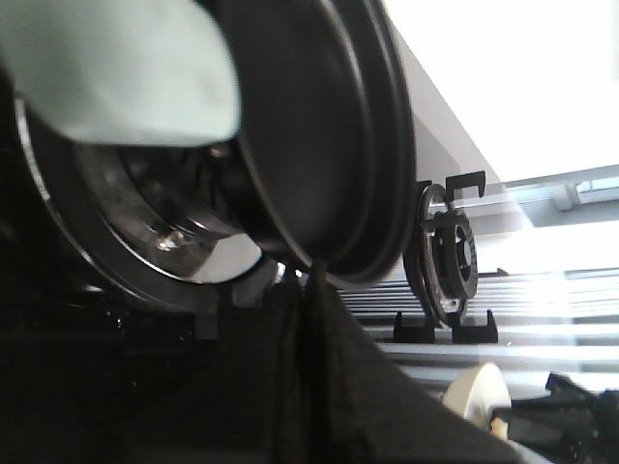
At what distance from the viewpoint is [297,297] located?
0.362 ft

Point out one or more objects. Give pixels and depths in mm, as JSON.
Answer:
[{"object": "pale green pan handle", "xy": [116, 69], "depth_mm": 71}]

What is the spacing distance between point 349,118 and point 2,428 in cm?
21.3

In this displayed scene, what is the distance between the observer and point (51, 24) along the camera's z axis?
6.4 centimetres

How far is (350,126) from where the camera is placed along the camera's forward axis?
0.28 meters

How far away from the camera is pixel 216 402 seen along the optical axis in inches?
2.60

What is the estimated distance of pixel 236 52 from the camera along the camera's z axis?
0.20 m

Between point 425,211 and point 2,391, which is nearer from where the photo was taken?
point 2,391

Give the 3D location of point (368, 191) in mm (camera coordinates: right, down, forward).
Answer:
(33, -11, 266)

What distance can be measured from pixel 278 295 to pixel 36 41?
7.0 cm

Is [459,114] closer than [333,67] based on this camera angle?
No

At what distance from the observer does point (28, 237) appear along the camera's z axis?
0.567ft

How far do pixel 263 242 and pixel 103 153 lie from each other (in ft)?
0.25

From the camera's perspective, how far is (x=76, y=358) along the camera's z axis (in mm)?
183

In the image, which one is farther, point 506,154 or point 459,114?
point 506,154

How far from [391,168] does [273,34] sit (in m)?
0.10

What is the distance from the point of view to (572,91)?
2.437 feet

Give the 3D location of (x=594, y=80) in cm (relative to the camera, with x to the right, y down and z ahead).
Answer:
(42.1, -19.3, 70.9)
